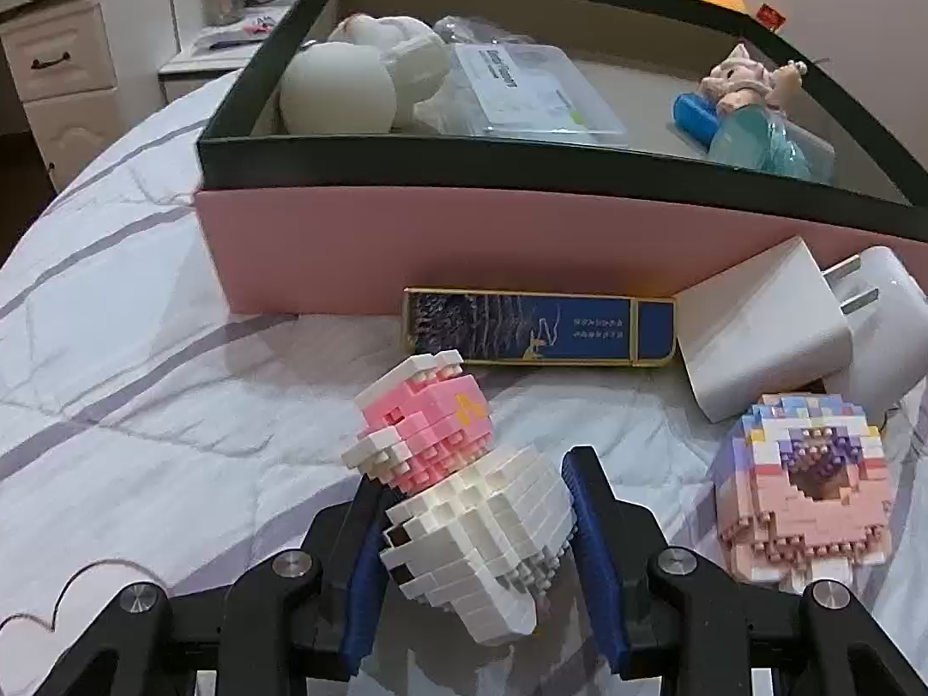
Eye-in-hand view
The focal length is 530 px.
Q1. How wide does the blue lighter case measure in cm?
A1. 1.9 cm.

Q2. Tell me the distance between the camera and the pastel brick donut. In cm, please.
A2. 10.9 cm.

Q3. From where this photo was taken, how far away is the blue lighter case in cm?
A3. 14.1 cm.

